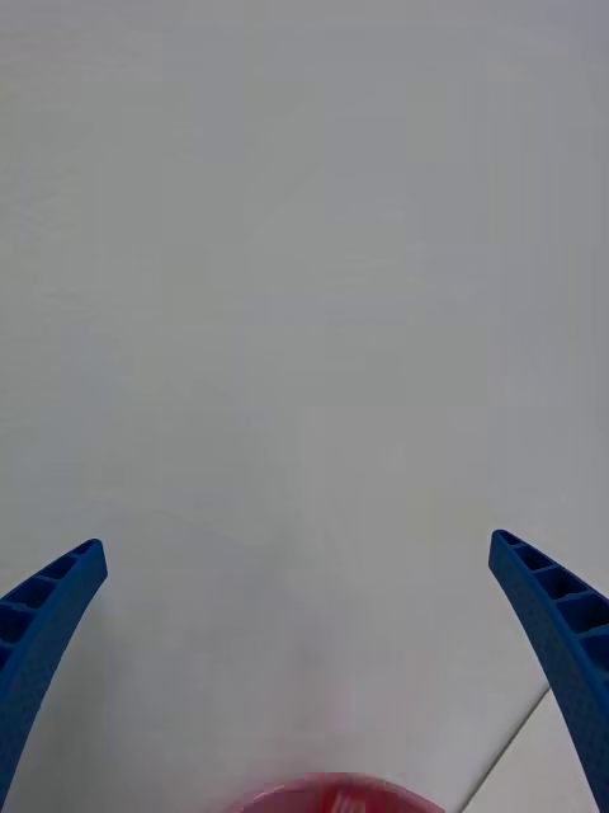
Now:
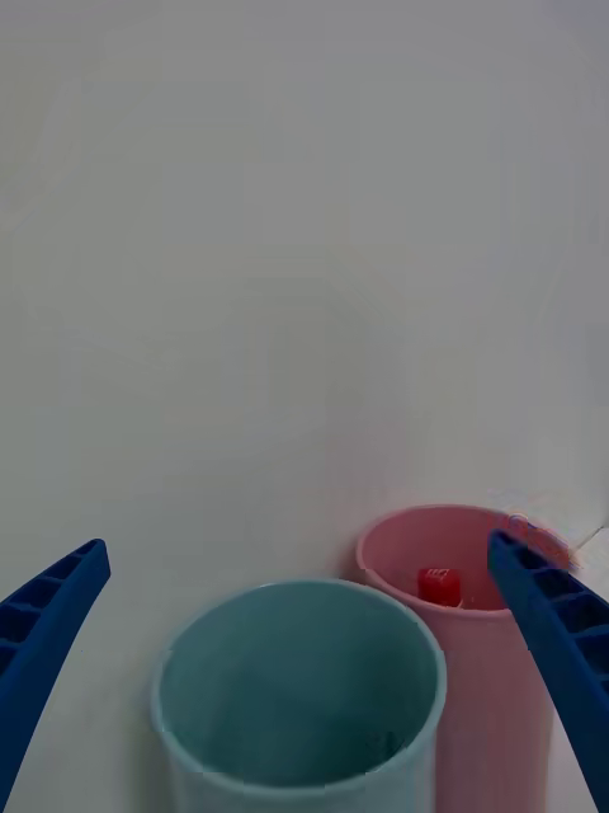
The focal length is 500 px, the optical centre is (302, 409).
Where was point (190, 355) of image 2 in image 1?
out of view
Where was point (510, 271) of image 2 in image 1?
[464, 293]
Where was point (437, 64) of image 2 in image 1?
out of view
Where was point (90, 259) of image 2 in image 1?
out of view
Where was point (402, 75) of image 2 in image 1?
out of view
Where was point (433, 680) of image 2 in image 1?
out of view
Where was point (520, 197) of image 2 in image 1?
[479, 151]
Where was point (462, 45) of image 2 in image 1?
out of view
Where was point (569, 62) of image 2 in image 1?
out of view
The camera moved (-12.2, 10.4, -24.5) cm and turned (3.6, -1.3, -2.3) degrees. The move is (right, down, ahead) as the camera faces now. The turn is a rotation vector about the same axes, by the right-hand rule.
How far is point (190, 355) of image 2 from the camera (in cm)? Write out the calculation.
In image 1: out of view, so can't triangulate
Depth by eye ≈ 31.7 cm
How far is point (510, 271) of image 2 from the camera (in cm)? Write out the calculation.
In image 1: (464, 293)
Lens distortion: small
Corrected for the turn = (464, 293) rotated by (-3.6, 1.3, 2.3) degrees = (478, 332)
Disparity in y = 332 - 271 = 61 px
Pixels from centre = 332 - 409 = -77 px
Depth = (focal length × move down - pixels from centre × move ahead) / disparity = (500 × 10.4 - (-77) × (-24.5)) / 61 = (5200 - 1886.5) / 61 = 3313.5 / 61 = 54.3 cm
